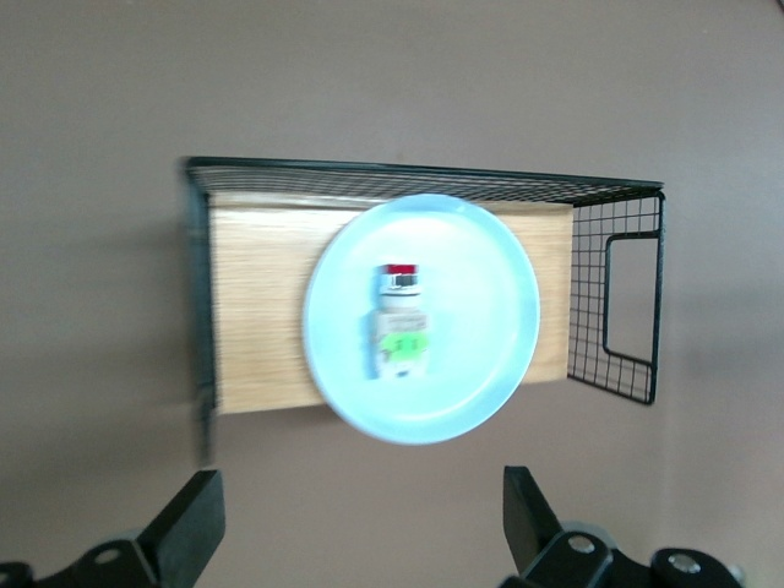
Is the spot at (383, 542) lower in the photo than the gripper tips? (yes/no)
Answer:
yes
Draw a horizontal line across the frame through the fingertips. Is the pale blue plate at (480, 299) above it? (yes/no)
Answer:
yes
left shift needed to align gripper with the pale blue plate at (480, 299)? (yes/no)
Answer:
no
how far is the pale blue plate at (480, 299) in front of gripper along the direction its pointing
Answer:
approx. 22.4 cm
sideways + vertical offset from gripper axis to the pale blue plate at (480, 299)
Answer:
7.8 cm to the right, 4.3 cm up
